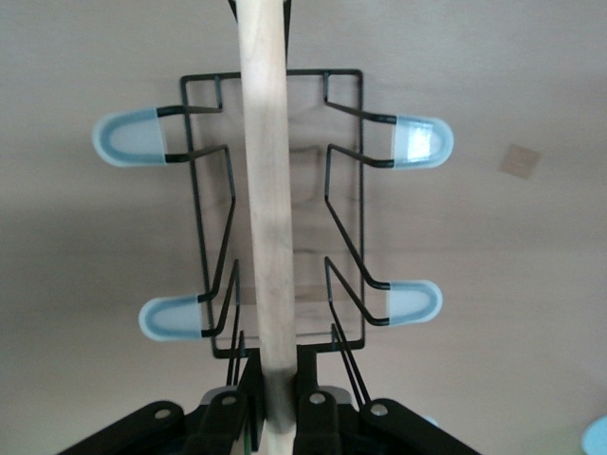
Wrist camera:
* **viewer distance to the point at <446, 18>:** 264 millimeters
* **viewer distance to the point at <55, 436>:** 390 millimeters
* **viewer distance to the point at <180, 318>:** 145 millimeters
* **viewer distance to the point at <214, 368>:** 368 millimeters
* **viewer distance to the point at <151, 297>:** 336 millimeters
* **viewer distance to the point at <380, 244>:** 323 millimeters
